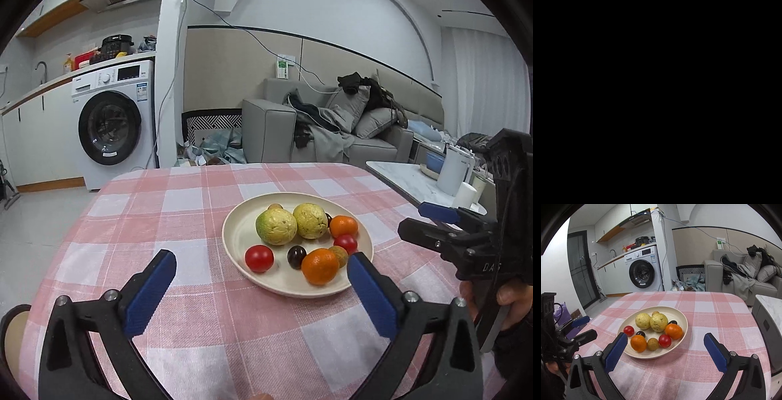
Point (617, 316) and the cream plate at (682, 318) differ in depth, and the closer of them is the cream plate at (682, 318).
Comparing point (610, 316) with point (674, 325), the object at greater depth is point (610, 316).
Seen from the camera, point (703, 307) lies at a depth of 31 cm.
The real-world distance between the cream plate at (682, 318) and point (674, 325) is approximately 5 cm.
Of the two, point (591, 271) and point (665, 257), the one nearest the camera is point (665, 257).
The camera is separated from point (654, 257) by 115 cm.
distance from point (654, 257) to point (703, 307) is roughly 113 cm
